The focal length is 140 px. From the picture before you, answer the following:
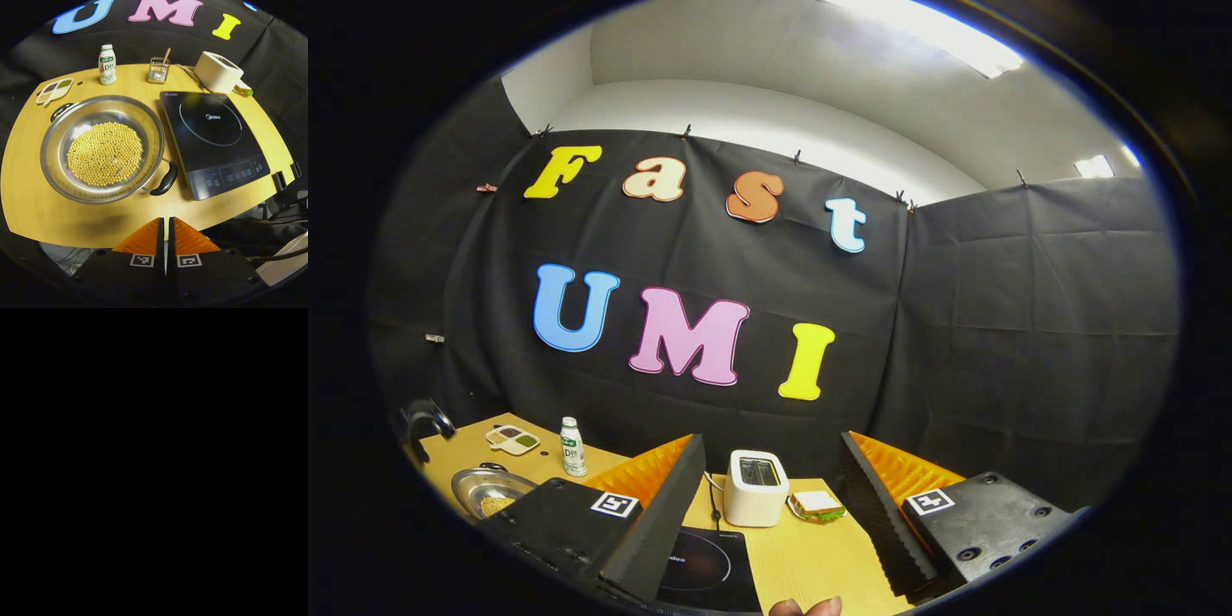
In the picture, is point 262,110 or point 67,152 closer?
point 67,152

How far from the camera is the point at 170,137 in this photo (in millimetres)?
363

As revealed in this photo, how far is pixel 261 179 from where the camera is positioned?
13.07 inches

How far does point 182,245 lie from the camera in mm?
77

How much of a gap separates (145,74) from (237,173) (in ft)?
1.94

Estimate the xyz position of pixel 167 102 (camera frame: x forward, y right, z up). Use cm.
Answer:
(36.2, 3.6, 16.4)

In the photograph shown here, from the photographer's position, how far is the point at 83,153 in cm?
30.0

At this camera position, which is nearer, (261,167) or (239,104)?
(261,167)

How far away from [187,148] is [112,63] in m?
0.44

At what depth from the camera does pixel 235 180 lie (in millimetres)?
275

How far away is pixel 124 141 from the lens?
32.6 centimetres

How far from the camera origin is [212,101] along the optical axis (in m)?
0.39

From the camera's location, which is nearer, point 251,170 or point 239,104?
point 251,170

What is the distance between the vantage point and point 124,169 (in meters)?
0.29

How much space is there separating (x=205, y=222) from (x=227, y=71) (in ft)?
1.90

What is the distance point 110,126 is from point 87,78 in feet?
1.34

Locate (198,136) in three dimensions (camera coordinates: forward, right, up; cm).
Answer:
(31.7, 10.8, 4.8)

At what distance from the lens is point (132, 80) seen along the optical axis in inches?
19.53

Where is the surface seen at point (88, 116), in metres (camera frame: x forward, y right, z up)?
(0.318, -0.175, 0.112)

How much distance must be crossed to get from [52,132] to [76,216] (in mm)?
230

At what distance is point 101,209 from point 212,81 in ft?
2.06
